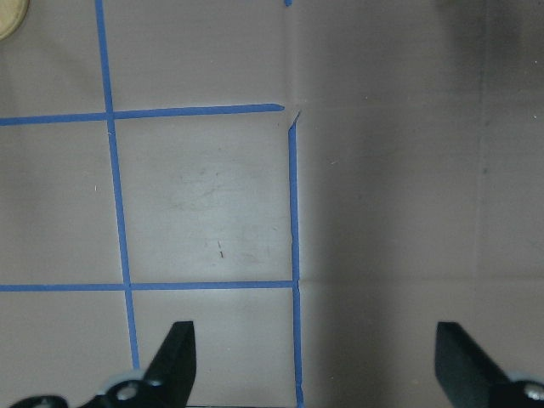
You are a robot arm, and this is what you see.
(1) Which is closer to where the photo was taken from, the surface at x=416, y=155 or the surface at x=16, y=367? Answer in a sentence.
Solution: Checking the surface at x=416, y=155 against the surface at x=16, y=367, the one with less depth is the surface at x=416, y=155.
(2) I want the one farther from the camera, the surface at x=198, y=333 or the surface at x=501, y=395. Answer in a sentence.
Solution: Between the surface at x=198, y=333 and the surface at x=501, y=395, the greater distance from the camera belongs to the surface at x=198, y=333.
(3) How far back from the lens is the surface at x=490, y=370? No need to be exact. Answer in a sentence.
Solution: From the viewpoint of this photo, the surface at x=490, y=370 is 11 centimetres away.
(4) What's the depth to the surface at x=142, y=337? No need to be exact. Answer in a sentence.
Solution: The estimated depth of the surface at x=142, y=337 from the camera is 56 centimetres.
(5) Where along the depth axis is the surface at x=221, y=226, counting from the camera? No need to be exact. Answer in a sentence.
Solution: In camera coordinates, the surface at x=221, y=226 has a depth of 53 centimetres.
